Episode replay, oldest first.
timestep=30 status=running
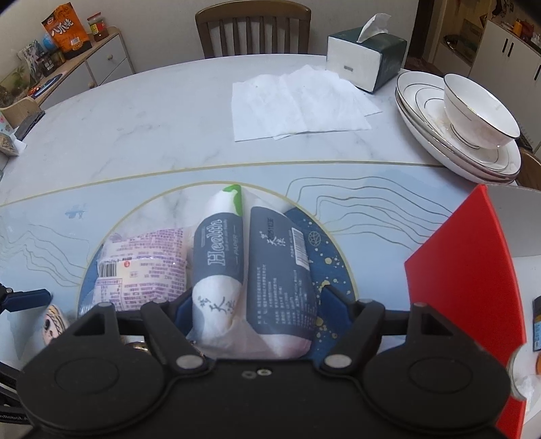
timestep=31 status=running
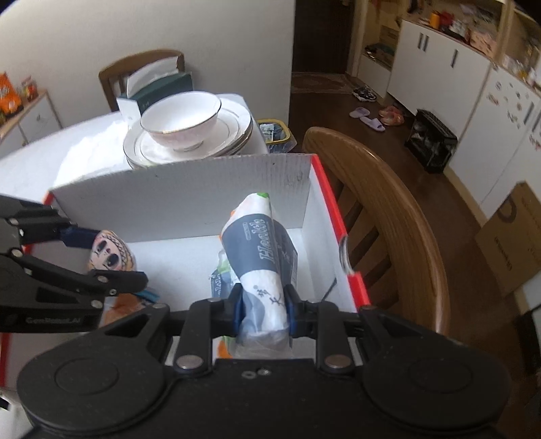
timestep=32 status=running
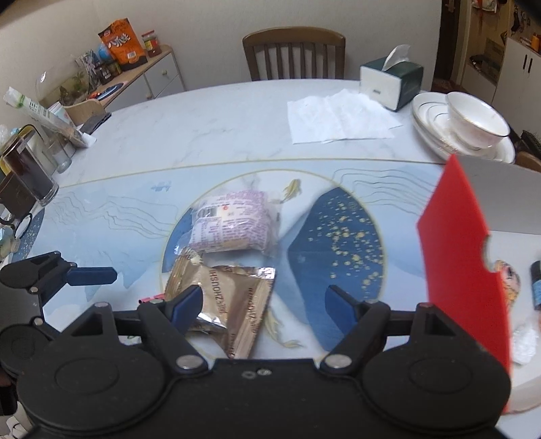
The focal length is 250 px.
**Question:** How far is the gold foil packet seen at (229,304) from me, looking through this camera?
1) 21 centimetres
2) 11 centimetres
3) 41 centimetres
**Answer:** 1

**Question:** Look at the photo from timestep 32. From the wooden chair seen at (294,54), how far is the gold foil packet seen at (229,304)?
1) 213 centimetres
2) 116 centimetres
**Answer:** 2

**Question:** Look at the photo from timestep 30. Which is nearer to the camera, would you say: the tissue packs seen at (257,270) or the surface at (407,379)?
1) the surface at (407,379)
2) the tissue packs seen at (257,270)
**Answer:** 1

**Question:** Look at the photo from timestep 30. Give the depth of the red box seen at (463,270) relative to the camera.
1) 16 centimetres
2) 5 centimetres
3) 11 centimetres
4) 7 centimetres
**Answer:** 3

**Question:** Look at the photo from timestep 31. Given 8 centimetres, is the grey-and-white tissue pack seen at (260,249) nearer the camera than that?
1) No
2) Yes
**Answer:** 1

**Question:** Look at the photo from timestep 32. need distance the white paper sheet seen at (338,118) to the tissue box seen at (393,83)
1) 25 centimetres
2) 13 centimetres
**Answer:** 2

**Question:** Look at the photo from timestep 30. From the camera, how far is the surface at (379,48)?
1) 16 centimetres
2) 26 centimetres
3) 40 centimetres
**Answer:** 2

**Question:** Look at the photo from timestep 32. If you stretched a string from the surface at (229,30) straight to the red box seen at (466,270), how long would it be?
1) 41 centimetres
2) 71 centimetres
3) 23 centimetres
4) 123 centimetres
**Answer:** 4

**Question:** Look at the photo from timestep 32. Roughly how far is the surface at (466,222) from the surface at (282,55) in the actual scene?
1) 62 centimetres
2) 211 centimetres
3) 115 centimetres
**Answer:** 3

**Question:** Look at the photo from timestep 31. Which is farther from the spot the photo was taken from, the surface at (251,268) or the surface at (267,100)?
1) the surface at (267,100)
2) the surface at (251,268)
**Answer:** 1

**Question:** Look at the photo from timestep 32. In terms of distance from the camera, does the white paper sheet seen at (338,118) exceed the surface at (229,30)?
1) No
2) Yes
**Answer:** 1

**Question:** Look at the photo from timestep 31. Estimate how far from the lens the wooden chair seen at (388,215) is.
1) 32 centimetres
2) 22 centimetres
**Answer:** 1

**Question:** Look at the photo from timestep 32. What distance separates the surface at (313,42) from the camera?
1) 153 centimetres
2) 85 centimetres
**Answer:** 2

